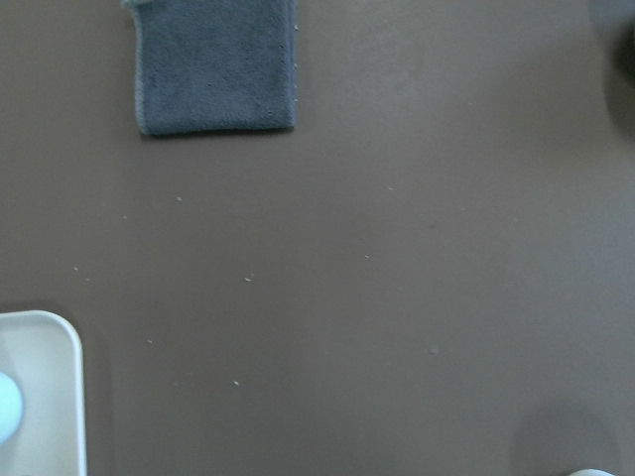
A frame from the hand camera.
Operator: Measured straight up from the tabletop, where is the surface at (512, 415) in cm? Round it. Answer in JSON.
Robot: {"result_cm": 0}
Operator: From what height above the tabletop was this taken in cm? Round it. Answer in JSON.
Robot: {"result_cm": 35}
